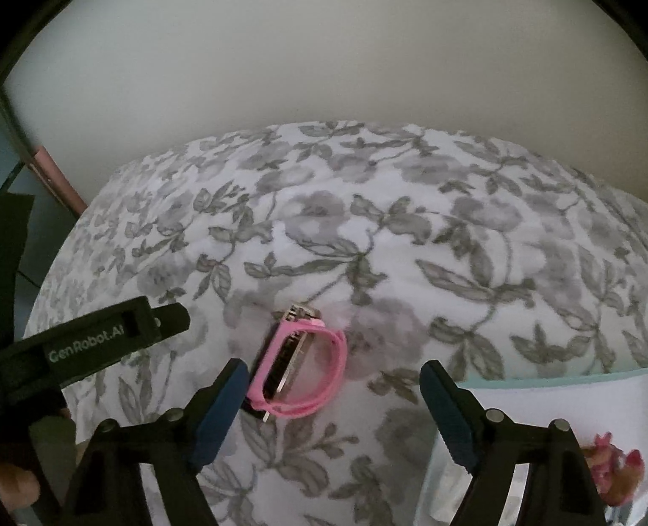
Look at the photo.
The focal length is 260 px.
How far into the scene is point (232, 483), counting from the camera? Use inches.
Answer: 4.7
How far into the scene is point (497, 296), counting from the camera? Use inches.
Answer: 6.1
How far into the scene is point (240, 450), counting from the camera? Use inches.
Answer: 5.3
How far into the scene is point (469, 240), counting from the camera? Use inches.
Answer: 7.0
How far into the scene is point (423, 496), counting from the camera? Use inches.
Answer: 3.1
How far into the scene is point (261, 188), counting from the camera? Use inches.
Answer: 11.0
